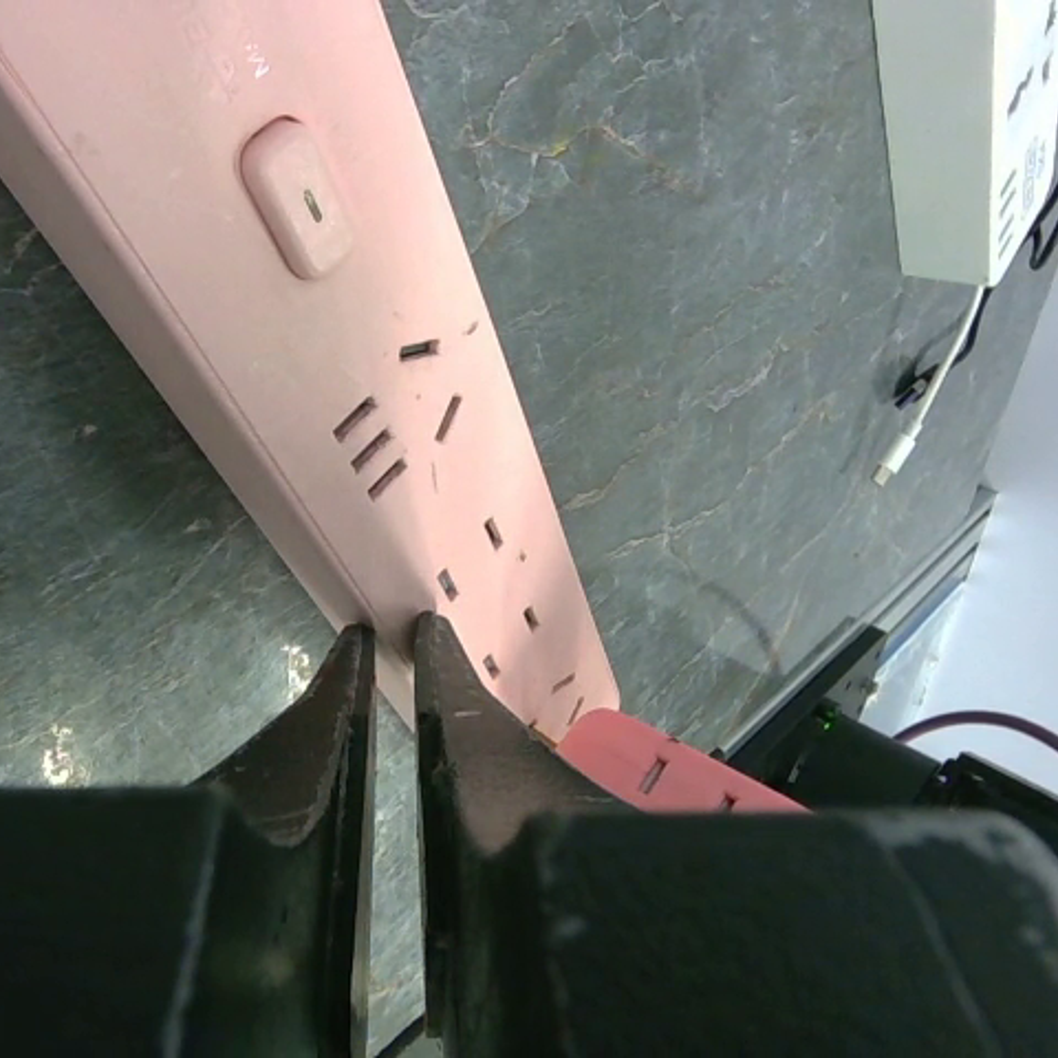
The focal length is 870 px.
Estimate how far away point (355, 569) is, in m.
0.13
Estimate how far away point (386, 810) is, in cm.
21.3
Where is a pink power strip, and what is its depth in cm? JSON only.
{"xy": [223, 164], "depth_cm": 9.3}
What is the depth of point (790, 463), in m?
0.32
